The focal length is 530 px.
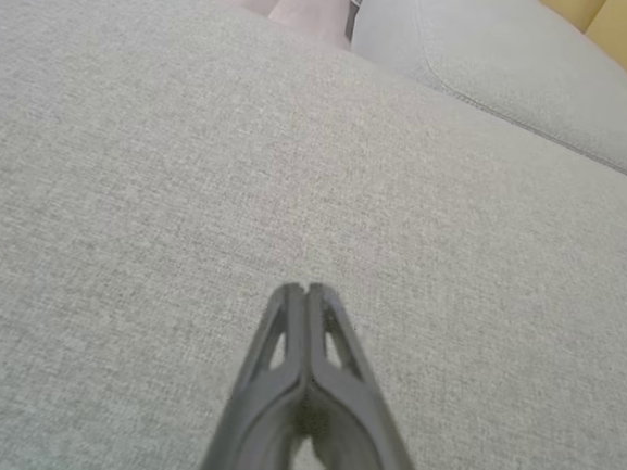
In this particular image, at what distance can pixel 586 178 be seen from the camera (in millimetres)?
388

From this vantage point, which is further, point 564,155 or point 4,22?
point 564,155

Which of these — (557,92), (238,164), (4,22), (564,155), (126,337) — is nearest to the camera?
(126,337)

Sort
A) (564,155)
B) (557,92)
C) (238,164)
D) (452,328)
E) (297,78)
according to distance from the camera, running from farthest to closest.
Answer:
1. (557,92)
2. (564,155)
3. (297,78)
4. (238,164)
5. (452,328)

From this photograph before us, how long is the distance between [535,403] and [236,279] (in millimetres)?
119

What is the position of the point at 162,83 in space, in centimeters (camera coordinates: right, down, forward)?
(-7.4, -7.5, 26.3)

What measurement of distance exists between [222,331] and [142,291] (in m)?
0.029

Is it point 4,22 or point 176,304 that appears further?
point 4,22

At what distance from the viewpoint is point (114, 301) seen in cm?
16.3

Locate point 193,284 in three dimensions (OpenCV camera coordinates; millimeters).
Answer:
(-40, 17, 178)

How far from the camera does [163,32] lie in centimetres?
31.3

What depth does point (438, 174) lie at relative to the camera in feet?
0.969

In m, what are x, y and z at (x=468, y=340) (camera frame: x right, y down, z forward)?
(0.060, 0.041, 0.206)

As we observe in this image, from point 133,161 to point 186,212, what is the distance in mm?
33

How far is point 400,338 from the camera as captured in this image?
194 millimetres

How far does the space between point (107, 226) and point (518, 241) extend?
0.644 ft

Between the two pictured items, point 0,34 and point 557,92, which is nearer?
point 0,34

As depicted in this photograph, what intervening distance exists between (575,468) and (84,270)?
17.9 centimetres

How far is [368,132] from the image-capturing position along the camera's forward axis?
30.3cm

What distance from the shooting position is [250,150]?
0.805ft

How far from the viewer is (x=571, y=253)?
0.928 ft

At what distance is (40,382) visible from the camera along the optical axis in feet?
0.456

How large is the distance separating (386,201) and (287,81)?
110 millimetres
